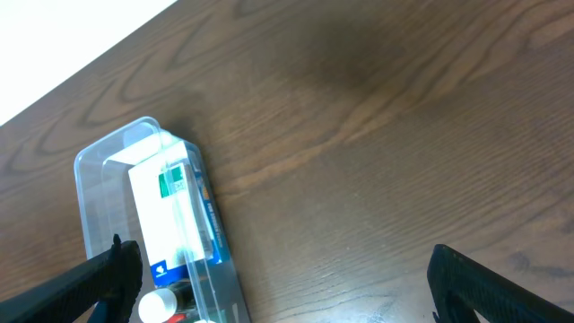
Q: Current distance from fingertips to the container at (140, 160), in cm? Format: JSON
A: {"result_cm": 37.4}
